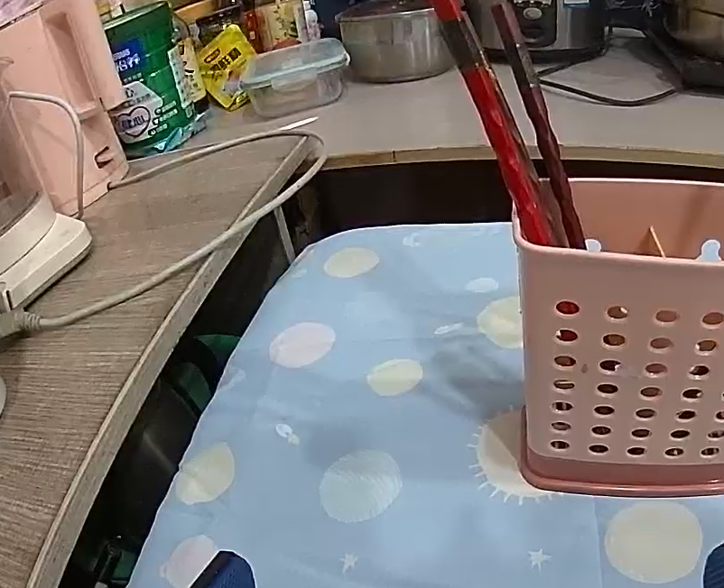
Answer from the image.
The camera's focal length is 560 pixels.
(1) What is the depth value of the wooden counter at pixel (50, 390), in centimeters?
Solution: 32.5
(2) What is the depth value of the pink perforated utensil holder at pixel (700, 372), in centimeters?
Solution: 19.5
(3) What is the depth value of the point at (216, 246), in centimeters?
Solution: 40.2
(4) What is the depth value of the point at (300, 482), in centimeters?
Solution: 30.2
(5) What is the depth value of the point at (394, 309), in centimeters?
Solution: 40.8
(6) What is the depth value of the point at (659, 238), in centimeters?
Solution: 22.7
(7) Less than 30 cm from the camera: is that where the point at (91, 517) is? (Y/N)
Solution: N
